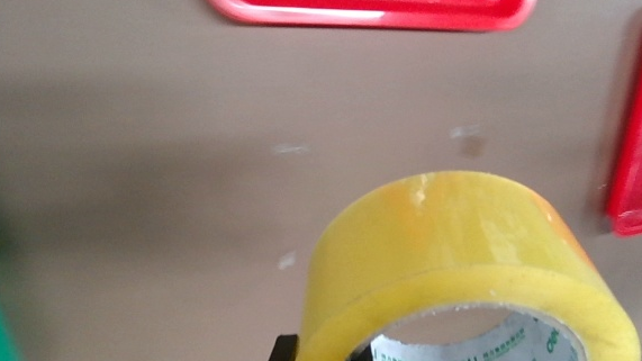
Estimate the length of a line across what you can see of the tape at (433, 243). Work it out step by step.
Actual size ≈ 9.5 cm
Opposite edges: (304, 309), (624, 311)
Size in the image = √((624 - 304)² + (311 - 309)²) = 320 px
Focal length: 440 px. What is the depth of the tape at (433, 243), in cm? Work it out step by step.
Distance = focal length × actual size / size in the image = 440 × 9.5 / 320 = 13.1 cm
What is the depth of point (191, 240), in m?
0.427
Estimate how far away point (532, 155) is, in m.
0.569
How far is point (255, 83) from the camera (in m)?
0.401
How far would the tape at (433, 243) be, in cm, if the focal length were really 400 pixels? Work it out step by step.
Distance = focal length × actual size / size in the image = 400 × 9.5 / 320 = 11.9 cm
